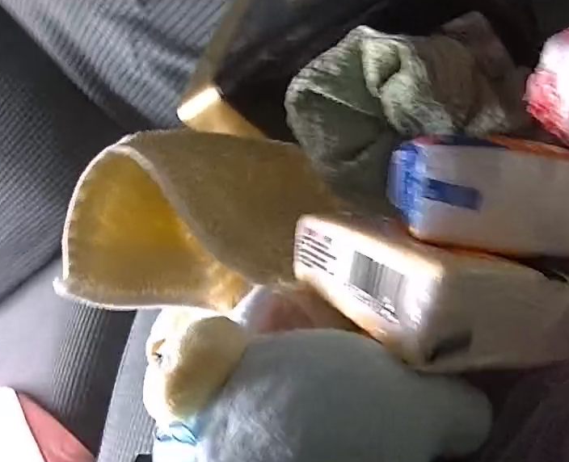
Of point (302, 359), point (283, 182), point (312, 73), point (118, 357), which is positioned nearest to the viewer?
point (302, 359)

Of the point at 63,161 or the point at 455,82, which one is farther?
the point at 63,161

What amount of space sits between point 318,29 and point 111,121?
12.23 inches

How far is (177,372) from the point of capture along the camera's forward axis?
0.094m

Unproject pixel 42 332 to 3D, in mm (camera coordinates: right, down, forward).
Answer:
(-245, 94, 456)

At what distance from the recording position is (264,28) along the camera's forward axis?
0.193 meters

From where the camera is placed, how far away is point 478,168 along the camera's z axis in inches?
4.22

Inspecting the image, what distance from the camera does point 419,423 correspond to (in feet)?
0.301

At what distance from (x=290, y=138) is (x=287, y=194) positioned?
0.032 meters

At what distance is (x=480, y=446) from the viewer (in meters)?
0.107

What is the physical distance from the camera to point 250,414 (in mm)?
89

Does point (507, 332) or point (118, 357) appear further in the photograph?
point (118, 357)

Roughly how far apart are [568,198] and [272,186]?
0.117 m

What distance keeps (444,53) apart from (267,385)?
11.2 centimetres

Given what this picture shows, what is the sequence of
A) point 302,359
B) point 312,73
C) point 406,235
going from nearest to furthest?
point 302,359
point 406,235
point 312,73

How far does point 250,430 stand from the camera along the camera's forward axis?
88mm

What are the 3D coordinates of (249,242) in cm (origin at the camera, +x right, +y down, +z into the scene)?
(-1.3, 0.4, 18.8)

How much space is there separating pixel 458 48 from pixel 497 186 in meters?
0.061

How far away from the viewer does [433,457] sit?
9.2 cm

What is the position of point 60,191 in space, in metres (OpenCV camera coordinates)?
(-0.214, -0.045, 0.449)

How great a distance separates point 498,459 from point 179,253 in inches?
5.28

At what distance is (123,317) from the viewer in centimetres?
39.2

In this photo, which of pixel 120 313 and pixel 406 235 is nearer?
pixel 406 235
